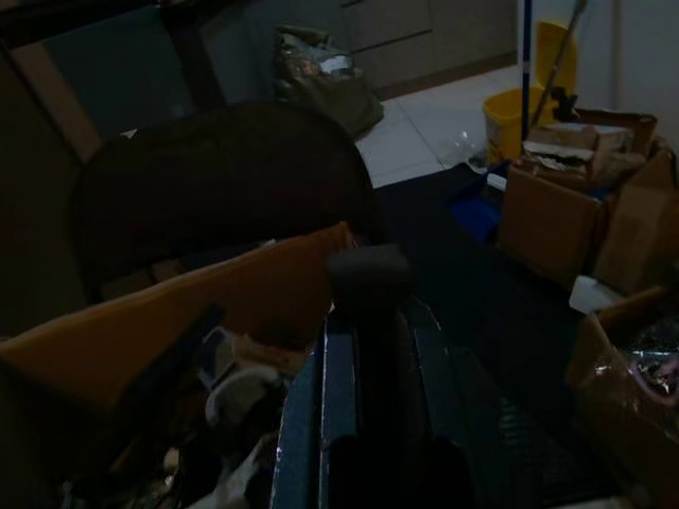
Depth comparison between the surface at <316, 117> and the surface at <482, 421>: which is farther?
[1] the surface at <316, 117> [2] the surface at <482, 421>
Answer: 1
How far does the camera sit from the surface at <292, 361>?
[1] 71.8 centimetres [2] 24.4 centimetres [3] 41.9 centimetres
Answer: 3
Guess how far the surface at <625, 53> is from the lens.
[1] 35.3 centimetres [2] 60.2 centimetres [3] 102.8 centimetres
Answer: 3
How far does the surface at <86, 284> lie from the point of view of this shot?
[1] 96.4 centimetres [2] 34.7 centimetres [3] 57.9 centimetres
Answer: 3
